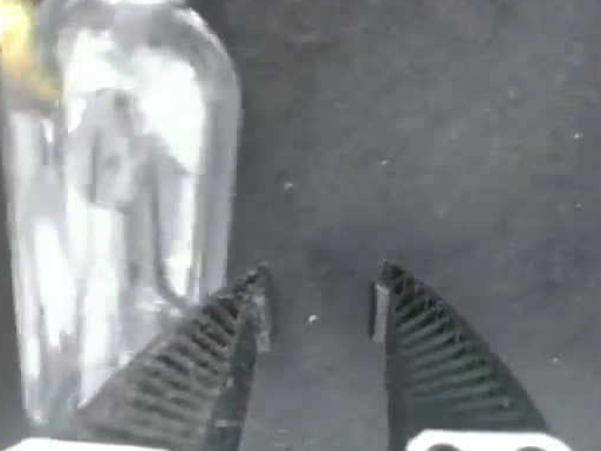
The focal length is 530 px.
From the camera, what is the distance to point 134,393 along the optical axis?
0.291 ft

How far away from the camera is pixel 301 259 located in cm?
13.8

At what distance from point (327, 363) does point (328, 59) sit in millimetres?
83

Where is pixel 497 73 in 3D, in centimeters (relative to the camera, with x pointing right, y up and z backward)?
(4.4, 3.4, -11.7)

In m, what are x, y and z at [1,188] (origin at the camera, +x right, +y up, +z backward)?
(-0.073, 0.009, -0.135)

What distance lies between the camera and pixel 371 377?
15.2cm

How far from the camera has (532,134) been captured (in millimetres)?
122

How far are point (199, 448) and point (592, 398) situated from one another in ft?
0.405

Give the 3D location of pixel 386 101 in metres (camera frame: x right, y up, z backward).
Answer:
(0.020, 0.029, -0.121)

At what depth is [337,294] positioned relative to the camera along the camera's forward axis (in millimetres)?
141

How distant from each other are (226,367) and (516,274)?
3.22 inches

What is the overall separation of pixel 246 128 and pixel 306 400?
0.081m

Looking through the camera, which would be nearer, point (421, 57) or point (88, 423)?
point (88, 423)

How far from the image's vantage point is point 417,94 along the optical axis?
120 mm

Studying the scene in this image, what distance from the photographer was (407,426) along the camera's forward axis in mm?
84

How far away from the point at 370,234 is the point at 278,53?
4.9cm

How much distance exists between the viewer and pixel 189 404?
0.289 ft

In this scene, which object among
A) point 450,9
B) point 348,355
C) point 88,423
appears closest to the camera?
point 88,423

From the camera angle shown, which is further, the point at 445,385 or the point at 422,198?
the point at 422,198

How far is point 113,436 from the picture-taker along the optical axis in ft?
0.269

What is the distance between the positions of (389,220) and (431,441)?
0.065m

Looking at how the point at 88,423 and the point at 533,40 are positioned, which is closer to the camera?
the point at 88,423

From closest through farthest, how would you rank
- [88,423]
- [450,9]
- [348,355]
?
[88,423]
[450,9]
[348,355]
